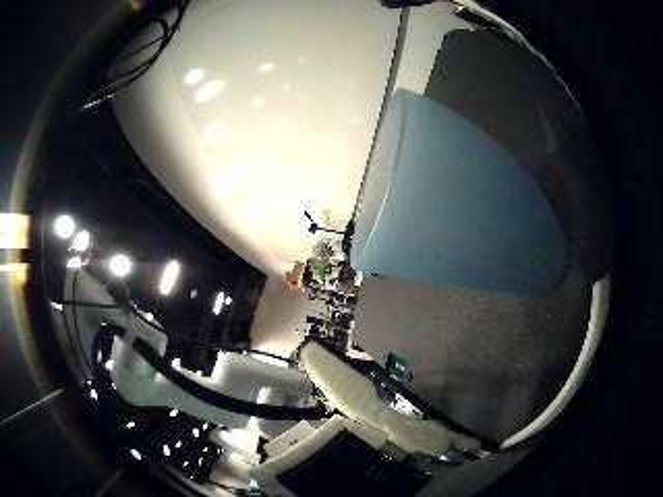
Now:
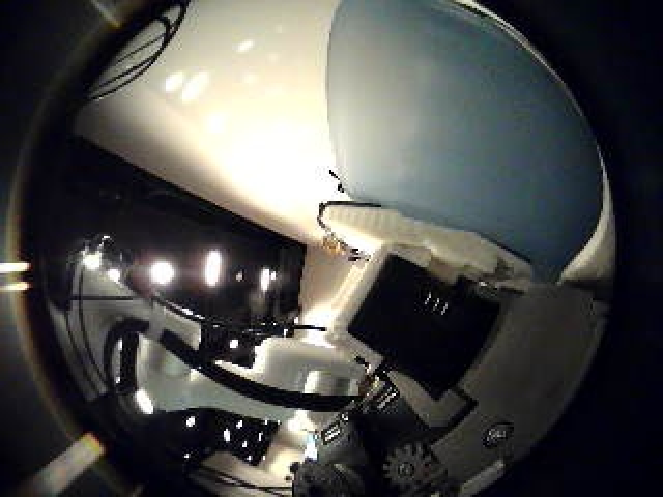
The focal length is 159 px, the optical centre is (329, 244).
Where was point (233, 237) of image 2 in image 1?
[196, 251]
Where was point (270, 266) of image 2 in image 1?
[226, 289]
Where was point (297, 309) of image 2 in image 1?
[246, 341]
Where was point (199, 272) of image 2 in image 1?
[156, 275]
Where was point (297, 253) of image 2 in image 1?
[256, 282]
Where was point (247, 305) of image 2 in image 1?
[197, 326]
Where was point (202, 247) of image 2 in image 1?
[164, 252]
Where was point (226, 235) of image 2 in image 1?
[191, 248]
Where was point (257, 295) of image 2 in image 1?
[208, 317]
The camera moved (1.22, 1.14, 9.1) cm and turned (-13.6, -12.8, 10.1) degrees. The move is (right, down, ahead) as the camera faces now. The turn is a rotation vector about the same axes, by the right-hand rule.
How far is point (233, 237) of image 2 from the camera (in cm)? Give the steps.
Same point in image 1: (196, 251)
Lens distortion: too large to triangulate
Estimated depth ≈ 299.0 cm
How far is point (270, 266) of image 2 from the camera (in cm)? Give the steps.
Same point in image 1: (226, 289)
Lens distortion: too large to triangulate
Estimated depth ≈ 409.1 cm
